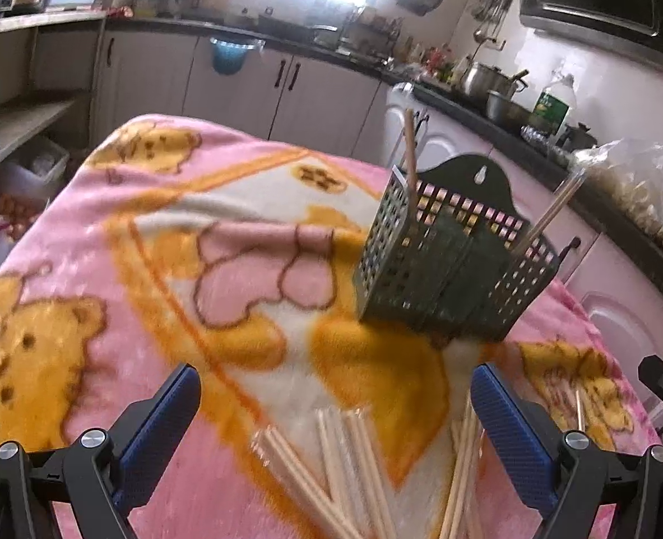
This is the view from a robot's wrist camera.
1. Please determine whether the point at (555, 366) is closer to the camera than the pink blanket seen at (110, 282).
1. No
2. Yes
1
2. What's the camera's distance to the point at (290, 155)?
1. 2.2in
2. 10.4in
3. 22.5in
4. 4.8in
3
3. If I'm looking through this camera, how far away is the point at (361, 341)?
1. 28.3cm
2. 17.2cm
1
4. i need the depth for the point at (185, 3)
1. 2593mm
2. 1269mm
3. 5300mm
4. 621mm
2
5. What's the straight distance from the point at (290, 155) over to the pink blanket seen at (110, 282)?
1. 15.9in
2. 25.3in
1
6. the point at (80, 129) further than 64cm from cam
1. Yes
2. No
1
